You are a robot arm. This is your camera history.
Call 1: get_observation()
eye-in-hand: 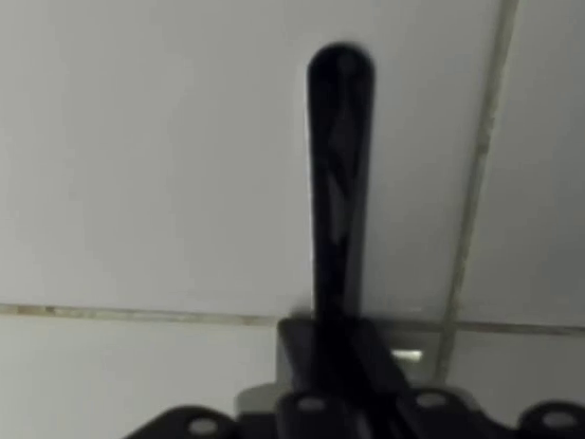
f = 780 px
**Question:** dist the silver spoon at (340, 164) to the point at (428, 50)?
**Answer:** Best guess: 2.7 cm.

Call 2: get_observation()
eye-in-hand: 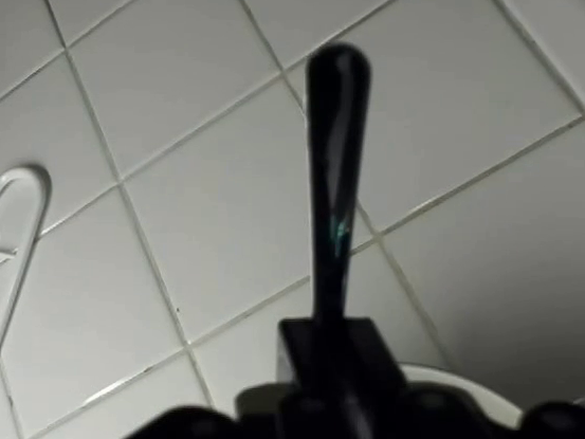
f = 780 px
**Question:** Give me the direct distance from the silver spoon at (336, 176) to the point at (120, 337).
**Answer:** Around 27.4 cm, point to point.

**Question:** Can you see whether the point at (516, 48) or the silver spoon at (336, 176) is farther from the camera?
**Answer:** It would be the point at (516, 48).

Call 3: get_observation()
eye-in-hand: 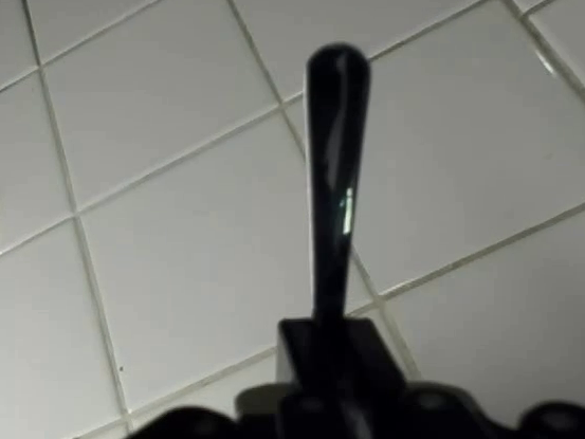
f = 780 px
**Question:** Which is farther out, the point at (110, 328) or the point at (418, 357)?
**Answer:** I think the point at (110, 328).

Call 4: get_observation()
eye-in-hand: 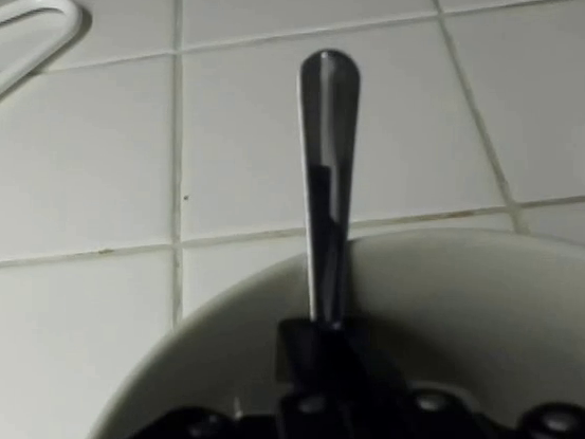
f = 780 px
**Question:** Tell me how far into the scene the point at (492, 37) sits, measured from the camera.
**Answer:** Roughly 32.8 cm from the viewpoint.

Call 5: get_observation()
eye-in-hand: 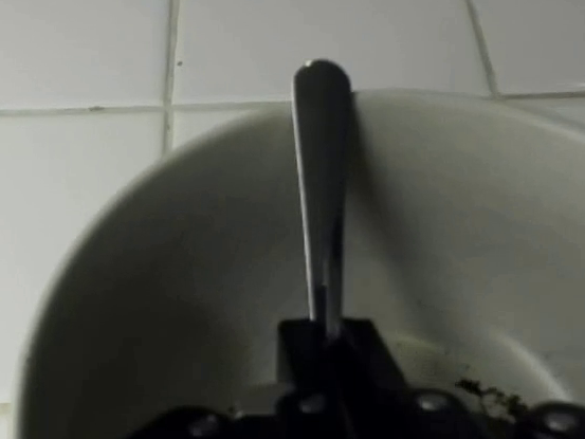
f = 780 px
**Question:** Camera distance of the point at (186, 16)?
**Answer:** The camera is 29.9 cm from the point at (186, 16).

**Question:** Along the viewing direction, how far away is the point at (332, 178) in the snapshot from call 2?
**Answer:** It's about 16.6 cm away.

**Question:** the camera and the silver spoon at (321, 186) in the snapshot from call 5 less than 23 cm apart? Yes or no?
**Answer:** Yes

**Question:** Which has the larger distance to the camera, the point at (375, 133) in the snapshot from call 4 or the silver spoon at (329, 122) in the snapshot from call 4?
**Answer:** The point at (375, 133) in the snapshot from call 4 is further.

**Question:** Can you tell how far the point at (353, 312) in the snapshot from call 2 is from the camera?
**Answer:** It's about 37.1 cm away.

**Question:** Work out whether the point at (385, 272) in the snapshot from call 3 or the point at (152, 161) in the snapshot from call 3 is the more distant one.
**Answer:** Probably the point at (152, 161) in the snapshot from call 3.

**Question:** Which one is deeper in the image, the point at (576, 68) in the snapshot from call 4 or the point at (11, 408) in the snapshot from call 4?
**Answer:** It would be the point at (576, 68) in the snapshot from call 4.

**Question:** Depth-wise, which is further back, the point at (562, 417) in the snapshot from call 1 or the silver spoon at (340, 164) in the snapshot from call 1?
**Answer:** Looks like the silver spoon at (340, 164) in the snapshot from call 1.

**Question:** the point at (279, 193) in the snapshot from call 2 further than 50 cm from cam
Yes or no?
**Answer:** No

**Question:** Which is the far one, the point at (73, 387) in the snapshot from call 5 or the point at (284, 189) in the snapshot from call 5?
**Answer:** It would be the point at (284, 189) in the snapshot from call 5.

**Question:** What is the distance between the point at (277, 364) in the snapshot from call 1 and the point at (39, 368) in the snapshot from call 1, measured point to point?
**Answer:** Somewhere around 5.3 cm.

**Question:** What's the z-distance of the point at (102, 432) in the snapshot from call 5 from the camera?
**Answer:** Roughly 16.0 cm from the viewpoint.

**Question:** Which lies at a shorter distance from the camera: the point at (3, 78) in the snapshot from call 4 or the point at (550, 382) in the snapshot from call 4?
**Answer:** That would be the point at (550, 382) in the snapshot from call 4.

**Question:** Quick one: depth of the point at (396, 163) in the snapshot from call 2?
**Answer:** Roughly 39.0 cm.

